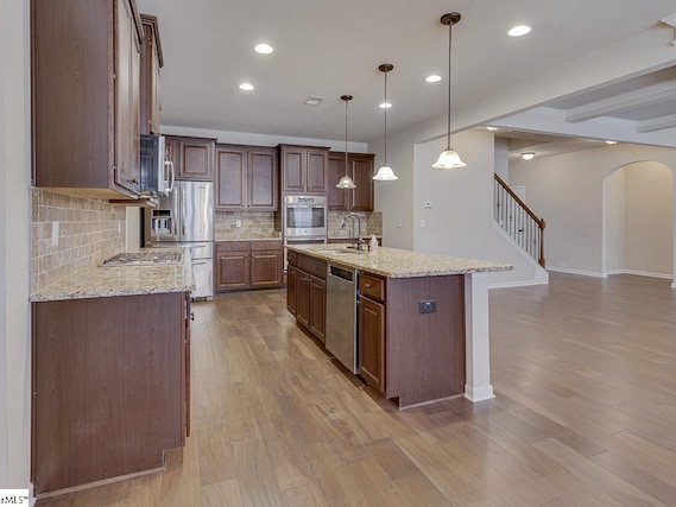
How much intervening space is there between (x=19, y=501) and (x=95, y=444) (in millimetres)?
382

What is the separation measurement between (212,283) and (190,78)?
2973 millimetres

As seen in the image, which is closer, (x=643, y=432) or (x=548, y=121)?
(x=643, y=432)

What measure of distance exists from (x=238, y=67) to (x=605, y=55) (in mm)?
3374

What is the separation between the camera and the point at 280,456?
2.04 m

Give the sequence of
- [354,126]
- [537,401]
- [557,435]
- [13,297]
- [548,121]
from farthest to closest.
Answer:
[354,126]
[548,121]
[537,401]
[557,435]
[13,297]

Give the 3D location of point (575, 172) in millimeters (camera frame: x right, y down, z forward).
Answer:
(5146, -1747, 8642)

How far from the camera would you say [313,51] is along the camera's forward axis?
367 cm

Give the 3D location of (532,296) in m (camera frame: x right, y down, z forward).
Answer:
(3.02, 0.66, 6.20)

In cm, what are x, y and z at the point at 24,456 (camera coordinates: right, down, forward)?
(-124, 80, 167)

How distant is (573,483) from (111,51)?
276 cm

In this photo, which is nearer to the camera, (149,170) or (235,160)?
(149,170)

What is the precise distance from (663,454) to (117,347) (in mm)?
2652

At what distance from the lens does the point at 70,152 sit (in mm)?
1761

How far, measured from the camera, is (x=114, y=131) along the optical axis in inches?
72.3

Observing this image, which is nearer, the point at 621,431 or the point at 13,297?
the point at 13,297

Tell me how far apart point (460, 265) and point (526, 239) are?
615 cm

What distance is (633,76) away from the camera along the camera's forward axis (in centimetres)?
341

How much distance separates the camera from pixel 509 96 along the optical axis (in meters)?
4.52

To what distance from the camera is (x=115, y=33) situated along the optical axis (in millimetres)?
1863

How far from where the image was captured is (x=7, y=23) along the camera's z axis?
4.94 feet

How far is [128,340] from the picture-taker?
1871 millimetres

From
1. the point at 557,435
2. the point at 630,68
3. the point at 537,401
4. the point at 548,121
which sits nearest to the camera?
the point at 557,435
